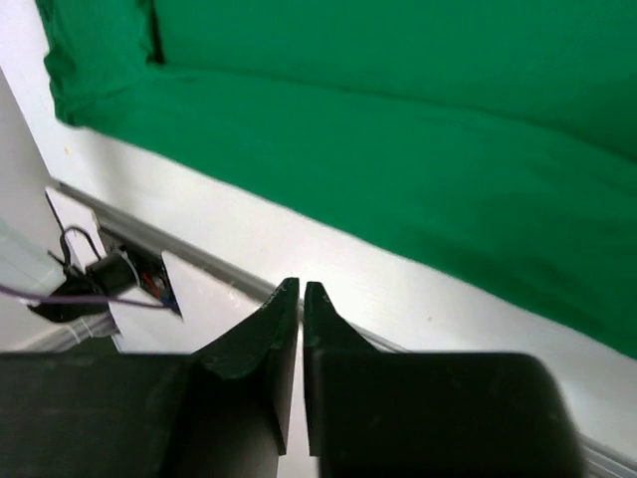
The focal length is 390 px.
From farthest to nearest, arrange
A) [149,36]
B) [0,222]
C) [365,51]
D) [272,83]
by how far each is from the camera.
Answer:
1. [0,222]
2. [149,36]
3. [272,83]
4. [365,51]

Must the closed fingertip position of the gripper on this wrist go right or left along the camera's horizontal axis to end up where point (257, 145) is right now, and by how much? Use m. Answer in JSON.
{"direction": "left", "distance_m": 0.041}

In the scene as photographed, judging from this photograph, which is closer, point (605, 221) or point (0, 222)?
point (605, 221)

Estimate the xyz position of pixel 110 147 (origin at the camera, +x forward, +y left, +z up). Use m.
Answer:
(0.475, 0.256, 0.119)

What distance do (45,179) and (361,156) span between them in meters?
0.73

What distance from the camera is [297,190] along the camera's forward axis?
292 millimetres

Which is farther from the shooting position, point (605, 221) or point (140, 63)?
point (140, 63)

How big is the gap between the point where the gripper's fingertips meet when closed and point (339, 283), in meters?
0.17

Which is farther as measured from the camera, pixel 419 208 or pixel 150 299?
pixel 150 299

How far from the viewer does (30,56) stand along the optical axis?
1.653ft

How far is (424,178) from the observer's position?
223 mm

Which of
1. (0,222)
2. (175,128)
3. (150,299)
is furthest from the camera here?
(150,299)

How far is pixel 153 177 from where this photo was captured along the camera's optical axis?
1.445 feet

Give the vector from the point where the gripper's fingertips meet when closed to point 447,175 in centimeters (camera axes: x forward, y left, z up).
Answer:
(6.3, -7.7, 5.4)

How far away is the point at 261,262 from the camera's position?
1.241 feet

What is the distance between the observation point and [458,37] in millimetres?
179

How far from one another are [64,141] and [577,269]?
0.65 metres

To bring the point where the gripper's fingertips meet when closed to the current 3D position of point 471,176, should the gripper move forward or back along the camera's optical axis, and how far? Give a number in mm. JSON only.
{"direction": "forward", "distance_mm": 55}

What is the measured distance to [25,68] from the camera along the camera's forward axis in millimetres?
532

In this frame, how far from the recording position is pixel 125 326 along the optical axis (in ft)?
2.73

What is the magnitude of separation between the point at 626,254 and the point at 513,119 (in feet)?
0.26

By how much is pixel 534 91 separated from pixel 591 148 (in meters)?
0.03

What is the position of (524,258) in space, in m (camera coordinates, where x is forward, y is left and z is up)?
(0.206, -0.109, -0.007)

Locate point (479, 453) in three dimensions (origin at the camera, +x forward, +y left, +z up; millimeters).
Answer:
(30, -12, -16)

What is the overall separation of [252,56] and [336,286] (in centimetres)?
18.2

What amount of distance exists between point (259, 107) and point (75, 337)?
0.84 meters

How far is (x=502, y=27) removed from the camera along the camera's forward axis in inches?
6.54
